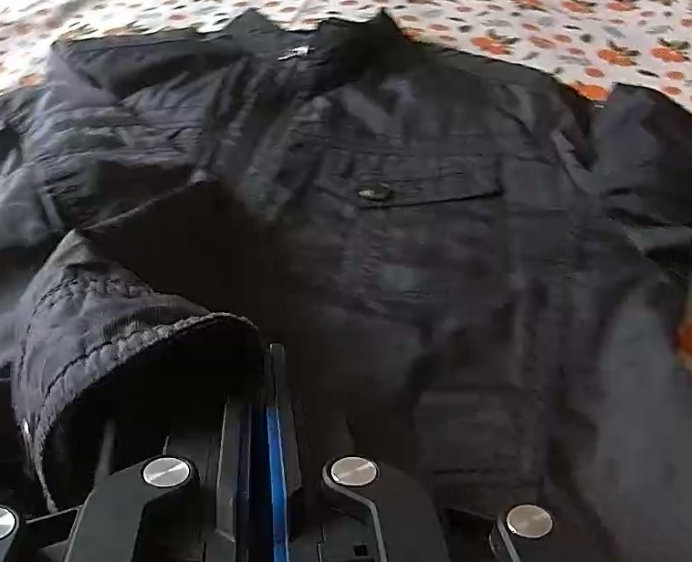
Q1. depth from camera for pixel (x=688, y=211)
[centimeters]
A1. 28.9 cm

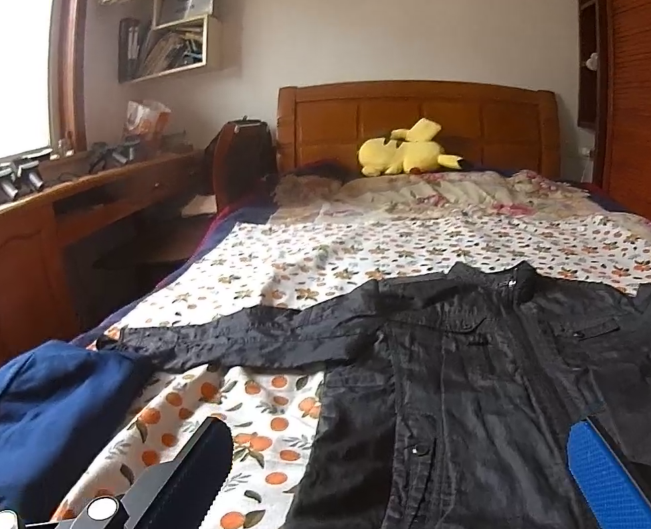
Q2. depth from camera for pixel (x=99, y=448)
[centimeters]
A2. 36.7 cm

